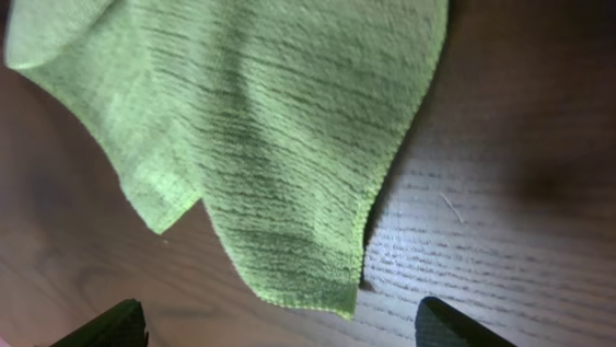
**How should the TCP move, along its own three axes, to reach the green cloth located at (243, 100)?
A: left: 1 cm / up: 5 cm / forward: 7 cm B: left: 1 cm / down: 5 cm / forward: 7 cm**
A

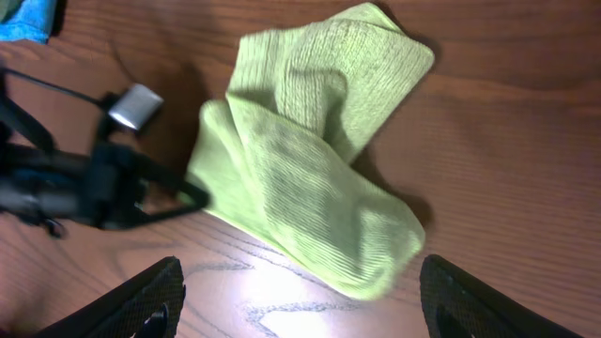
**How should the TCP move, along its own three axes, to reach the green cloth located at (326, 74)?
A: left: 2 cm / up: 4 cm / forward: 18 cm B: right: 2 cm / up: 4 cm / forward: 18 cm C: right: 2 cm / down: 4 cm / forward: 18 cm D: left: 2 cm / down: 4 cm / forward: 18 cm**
B

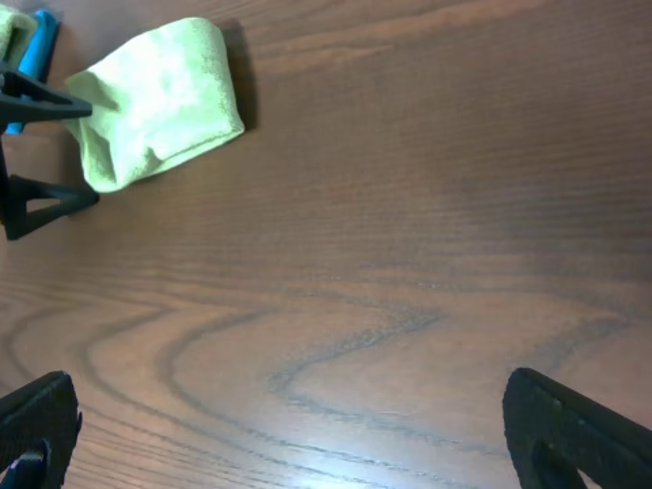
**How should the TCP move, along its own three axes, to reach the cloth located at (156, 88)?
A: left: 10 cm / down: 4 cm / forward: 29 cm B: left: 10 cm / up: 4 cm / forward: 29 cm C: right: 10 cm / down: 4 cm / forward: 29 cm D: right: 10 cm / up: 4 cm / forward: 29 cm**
B

